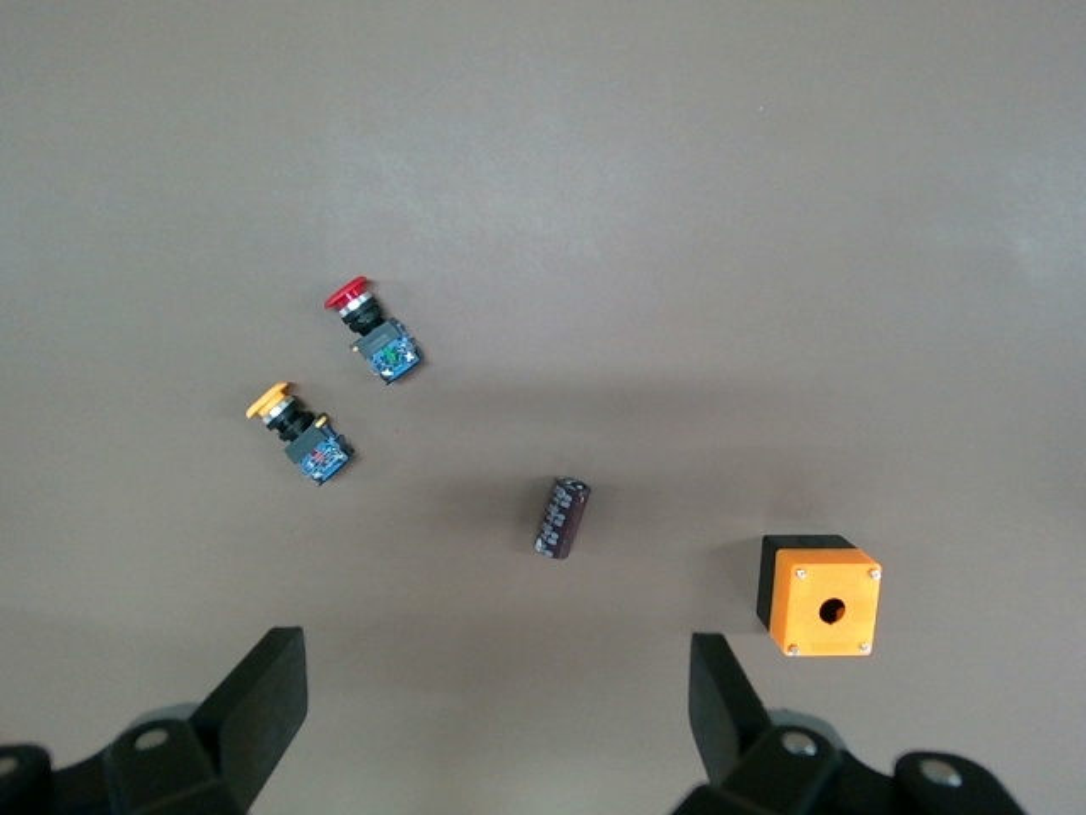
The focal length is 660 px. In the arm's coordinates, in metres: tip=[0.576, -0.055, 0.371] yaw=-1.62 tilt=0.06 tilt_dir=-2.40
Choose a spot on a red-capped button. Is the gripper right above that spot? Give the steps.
Red-capped button: at (357, 287)
Spot straight below the gripper: (510, 412)
Offset right in the image ≈ -0.112 m
Offset up in the image ≈ 0.101 m
Image right, in the arm's axes = (cos(yaw), sin(yaw)) = (cos(-1.62), sin(-1.62)) = (-0.049, -0.999)
Image up, in the arm's axes = (-sin(yaw), cos(yaw)) = (0.999, -0.049)
Move = offset right · image right + offset up · image up = -0.112 · (-0.049, -0.999) + 0.101 · (0.999, -0.049) = (0.106, 0.107) m
Goal = tip + move = (0.576, -0.055) + (0.106, 0.107) = (0.682, 0.052) m
Length of the move = √(0.106² + 0.107²) = 0.151 m
Lined up (within 0.02 m)? 0.151 ≥ 0.02, so no
